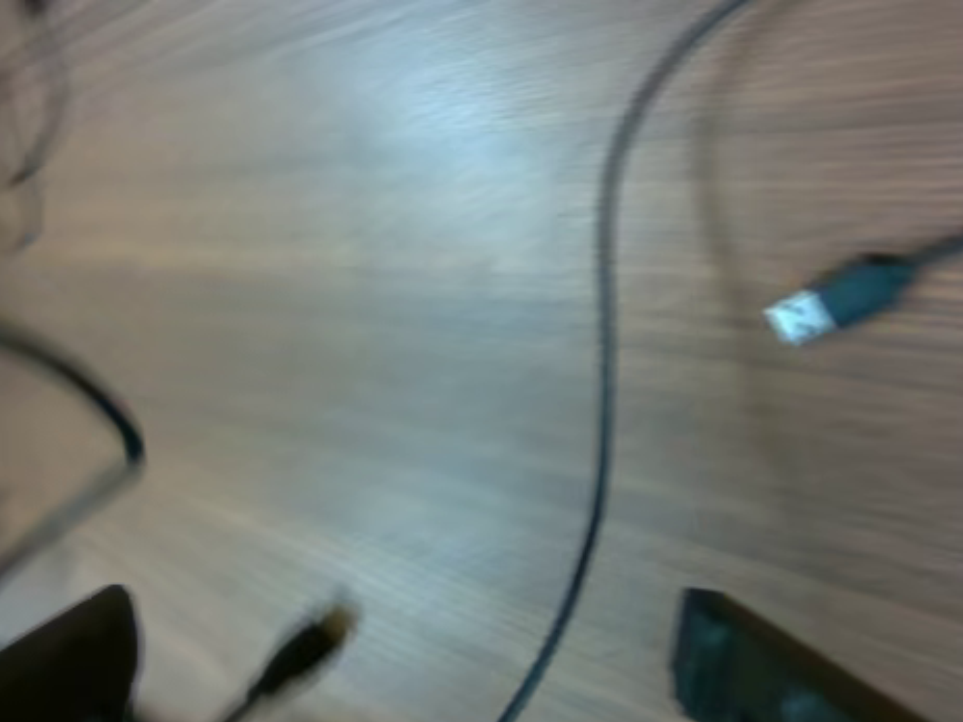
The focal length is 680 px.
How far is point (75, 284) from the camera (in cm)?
45.4
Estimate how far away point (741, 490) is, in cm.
21.6
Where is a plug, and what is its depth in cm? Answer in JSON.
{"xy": [862, 288], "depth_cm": 18.5}
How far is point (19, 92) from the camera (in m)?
0.451
